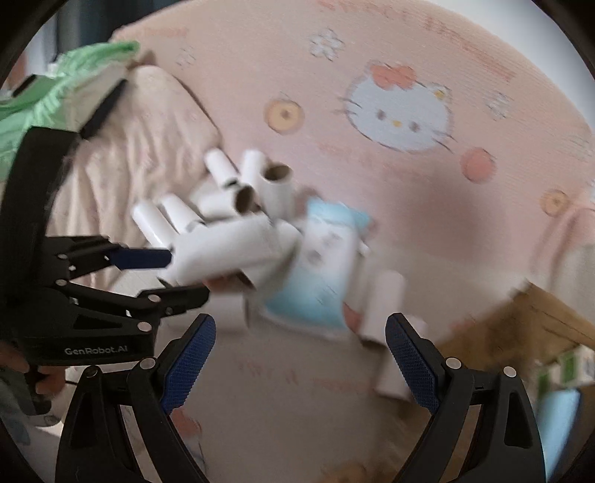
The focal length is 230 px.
The z-distance from the camera to the spot at pixel column 246, row 140 is 0.38 m.
The z-distance from the camera to the spot at pixel column 274, row 330 is 0.26 m.
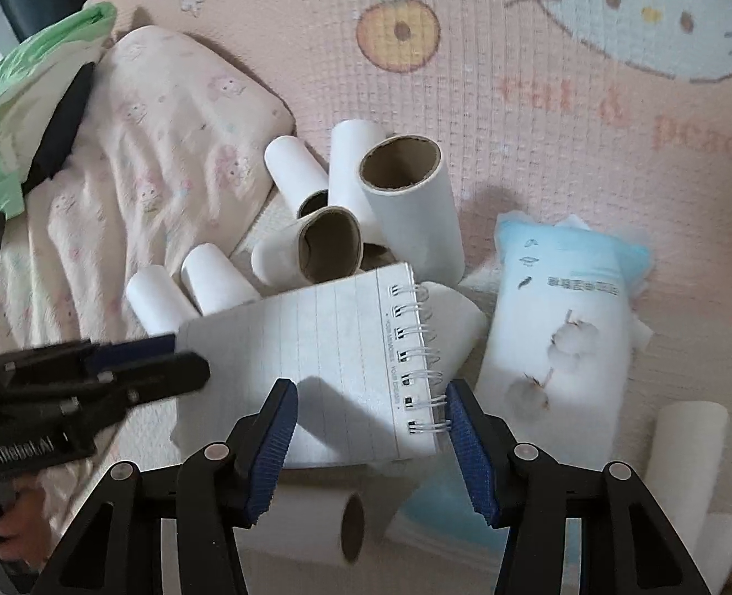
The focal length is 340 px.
The z-distance from the camera to the spot at pixel column 233, row 277 is 0.25 m.
The z-distance from the camera to the spot at pixel column 189, row 275 is 0.25 m.
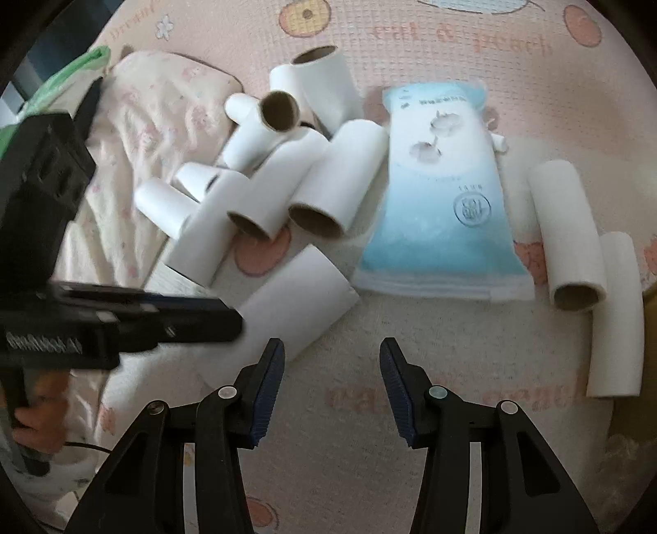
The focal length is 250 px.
The z-distance from the camera to the spot at pixel column 189, row 124 is 0.26 m.
The z-distance from the camera to the spot at pixel column 430, row 188 is 0.13 m.
